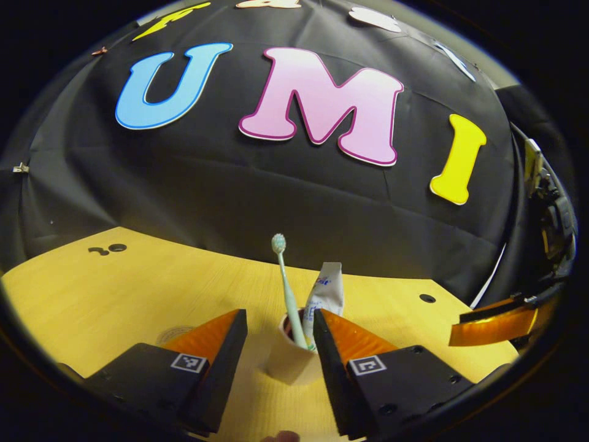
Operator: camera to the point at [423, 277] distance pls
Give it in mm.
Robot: Around 542 mm.
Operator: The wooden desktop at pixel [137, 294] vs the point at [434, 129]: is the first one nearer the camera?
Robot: yes
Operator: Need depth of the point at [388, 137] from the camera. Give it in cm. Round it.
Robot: 39 cm, roughly.
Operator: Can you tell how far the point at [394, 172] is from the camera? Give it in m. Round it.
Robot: The camera is 0.42 m from the point at [394, 172].
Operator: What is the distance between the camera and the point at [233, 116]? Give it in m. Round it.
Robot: Somewhere near 0.35 m.
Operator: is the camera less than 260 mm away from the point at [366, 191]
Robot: no
